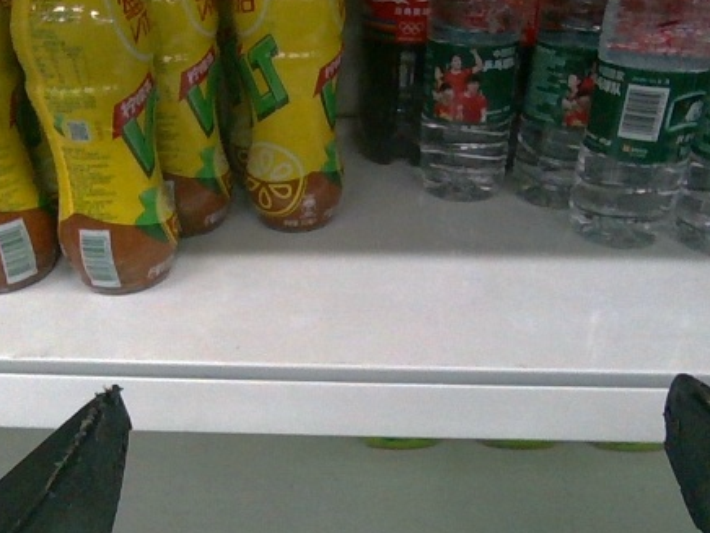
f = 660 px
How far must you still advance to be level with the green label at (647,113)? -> 0.293 m.
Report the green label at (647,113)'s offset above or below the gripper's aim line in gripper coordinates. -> Down: 0.043 m.
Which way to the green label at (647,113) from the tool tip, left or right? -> Right.
